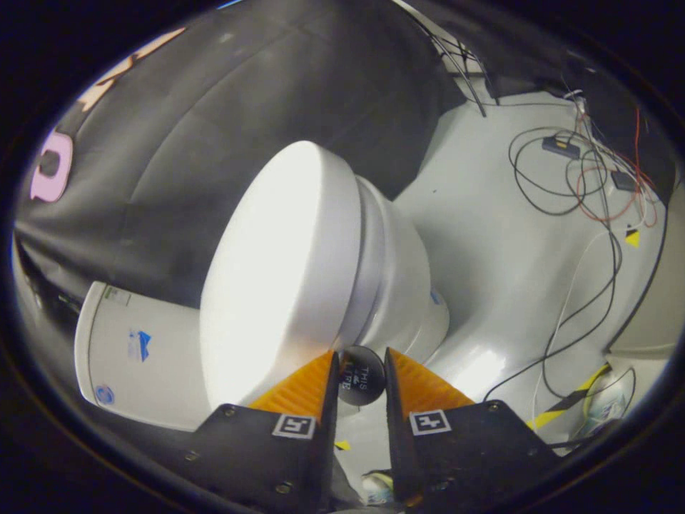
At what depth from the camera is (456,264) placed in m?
0.53

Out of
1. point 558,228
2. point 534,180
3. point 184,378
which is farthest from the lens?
point 534,180

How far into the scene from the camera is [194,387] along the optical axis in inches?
11.58

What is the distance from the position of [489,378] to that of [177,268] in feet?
2.95

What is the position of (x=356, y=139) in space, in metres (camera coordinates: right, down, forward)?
(0.032, -0.380, 0.583)

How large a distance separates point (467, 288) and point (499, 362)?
0.21m

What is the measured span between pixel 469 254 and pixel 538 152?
0.46 meters

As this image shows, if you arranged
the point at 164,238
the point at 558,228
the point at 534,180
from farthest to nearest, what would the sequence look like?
the point at 164,238 > the point at 534,180 > the point at 558,228

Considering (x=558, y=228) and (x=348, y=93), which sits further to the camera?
(x=348, y=93)

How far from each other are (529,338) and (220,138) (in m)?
0.85

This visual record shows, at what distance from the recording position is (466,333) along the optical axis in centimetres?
41.6

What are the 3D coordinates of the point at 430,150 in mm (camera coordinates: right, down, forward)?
(331, -477, 776)

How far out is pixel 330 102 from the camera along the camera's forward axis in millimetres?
480

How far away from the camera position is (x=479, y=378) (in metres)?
0.34

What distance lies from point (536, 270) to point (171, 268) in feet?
3.25

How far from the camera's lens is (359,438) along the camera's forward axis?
0.41 meters

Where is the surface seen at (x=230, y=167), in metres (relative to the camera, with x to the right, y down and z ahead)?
(-0.289, -0.264, 0.512)

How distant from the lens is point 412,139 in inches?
25.78

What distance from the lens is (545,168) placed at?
419 millimetres

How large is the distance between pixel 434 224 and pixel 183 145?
731mm

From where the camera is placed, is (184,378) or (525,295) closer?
(184,378)

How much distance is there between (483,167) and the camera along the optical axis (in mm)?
578
